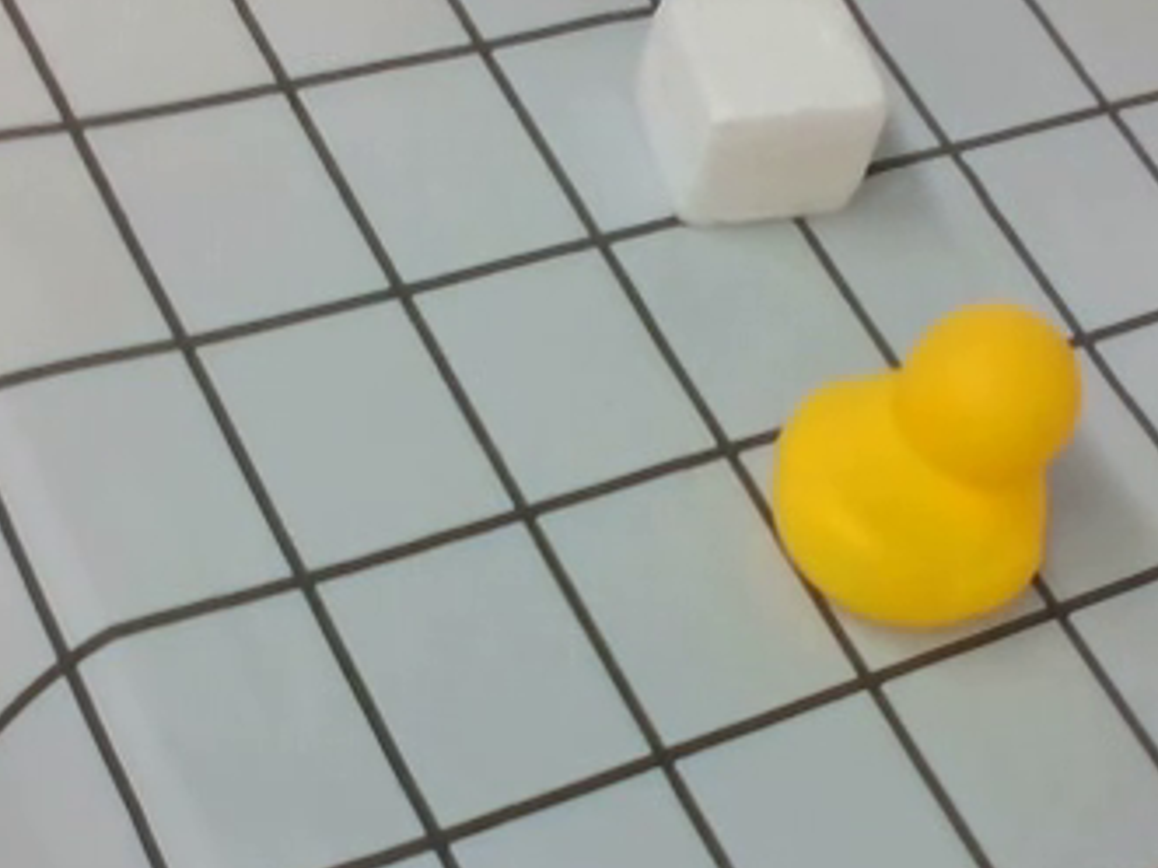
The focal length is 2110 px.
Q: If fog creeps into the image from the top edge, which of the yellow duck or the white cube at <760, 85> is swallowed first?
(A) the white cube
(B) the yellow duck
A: (A)
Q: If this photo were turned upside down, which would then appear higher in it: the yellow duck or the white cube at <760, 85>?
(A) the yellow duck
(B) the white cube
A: (A)
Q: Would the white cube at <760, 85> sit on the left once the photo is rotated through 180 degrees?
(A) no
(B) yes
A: (B)
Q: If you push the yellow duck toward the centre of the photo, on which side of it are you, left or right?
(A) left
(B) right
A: (B)
